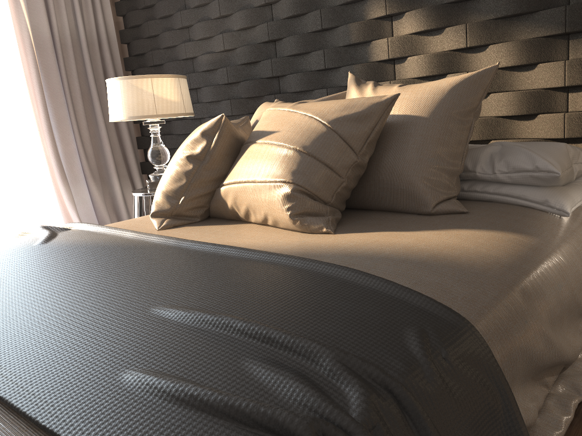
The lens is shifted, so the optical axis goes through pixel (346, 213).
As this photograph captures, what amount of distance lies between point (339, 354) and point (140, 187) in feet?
11.7

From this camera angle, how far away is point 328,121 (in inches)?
61.8

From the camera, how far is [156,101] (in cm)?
268

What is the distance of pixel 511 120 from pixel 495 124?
0.22 feet

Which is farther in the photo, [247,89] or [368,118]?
[247,89]

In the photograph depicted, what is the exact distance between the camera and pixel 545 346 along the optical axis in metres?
1.10

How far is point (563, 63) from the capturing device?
1.92 meters

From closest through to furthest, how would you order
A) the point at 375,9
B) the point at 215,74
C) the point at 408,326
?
the point at 408,326 < the point at 375,9 < the point at 215,74

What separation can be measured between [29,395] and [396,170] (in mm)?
1181

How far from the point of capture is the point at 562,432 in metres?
1.04

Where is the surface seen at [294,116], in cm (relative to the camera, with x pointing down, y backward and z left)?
(-32, -164, 17)

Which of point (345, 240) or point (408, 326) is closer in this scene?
point (408, 326)

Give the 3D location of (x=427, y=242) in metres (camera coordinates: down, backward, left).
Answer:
(0.08, -1.31, -0.21)

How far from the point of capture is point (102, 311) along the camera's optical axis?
0.95 meters

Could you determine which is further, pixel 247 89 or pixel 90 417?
pixel 247 89

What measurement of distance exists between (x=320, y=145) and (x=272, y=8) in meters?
1.64

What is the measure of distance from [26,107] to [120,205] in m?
0.89

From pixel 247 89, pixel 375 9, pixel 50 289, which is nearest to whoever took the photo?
pixel 50 289

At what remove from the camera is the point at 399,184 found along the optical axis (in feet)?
5.33

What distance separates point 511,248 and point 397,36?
4.73 feet

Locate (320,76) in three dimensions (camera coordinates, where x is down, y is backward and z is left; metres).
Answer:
(-0.74, -2.71, 0.14)

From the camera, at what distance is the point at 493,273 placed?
1.15 m

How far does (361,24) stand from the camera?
245cm
